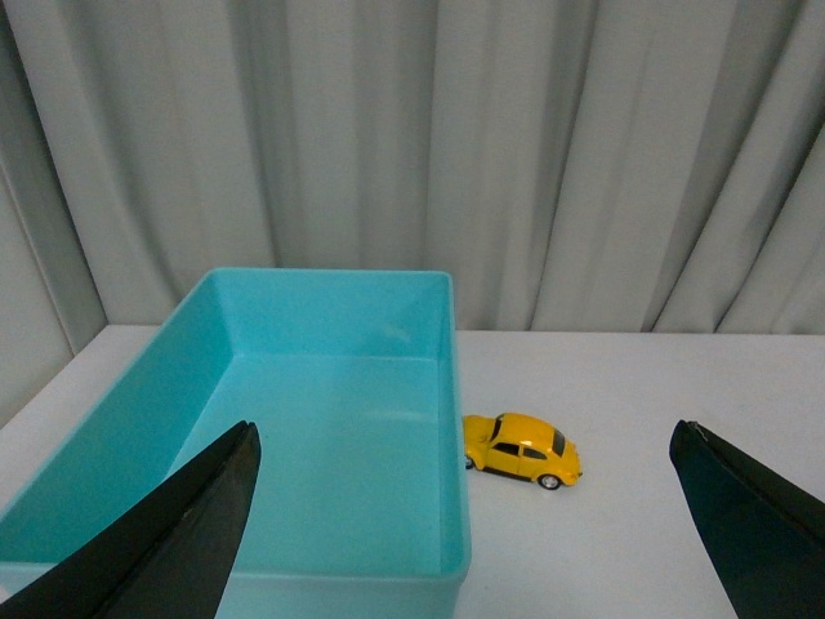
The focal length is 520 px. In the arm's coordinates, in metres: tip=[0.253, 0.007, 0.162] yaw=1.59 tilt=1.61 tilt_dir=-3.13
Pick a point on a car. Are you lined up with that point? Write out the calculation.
Car: at (521, 450)
Where the gripper would land, going straight down: below the image
Offset right in the image ≈ 0.082 m
Offset up in the image ≈ 0.224 m
Image right, in the arm's axes = (cos(yaw), sin(yaw)) = (cos(1.59), sin(1.59)) = (-0.019, 1.000)
Image up, in the arm's axes = (-sin(yaw), cos(yaw)) = (-1.000, -0.019)
Move = offset right × image right + offset up × image up = 0.082 × (-0.019, 1.000) + 0.224 × (-1.000, -0.019) = (-0.226, 0.078) m
Goal = tip + move = (0.253, 0.007) + (-0.226, 0.078) = (0.027, 0.085) m
Length of the move = √((-0.226)² + 0.078²) = 0.239 m
Lined up (within 0.02 m)? 0.239 ≥ 0.02, so no
